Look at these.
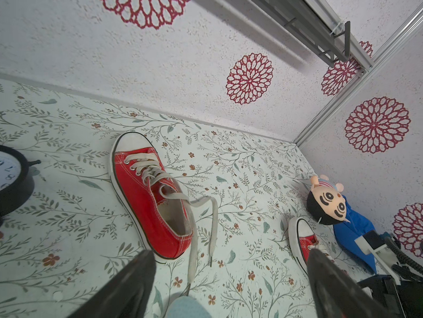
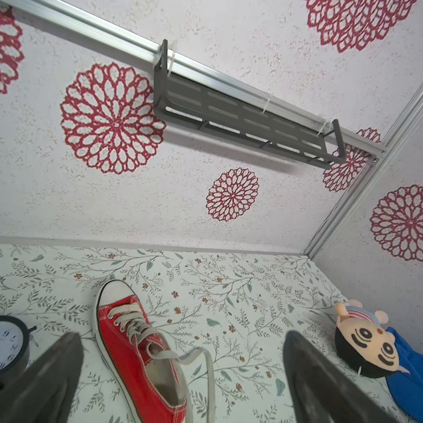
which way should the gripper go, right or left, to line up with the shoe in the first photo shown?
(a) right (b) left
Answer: (a)
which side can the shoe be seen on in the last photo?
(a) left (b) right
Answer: (a)
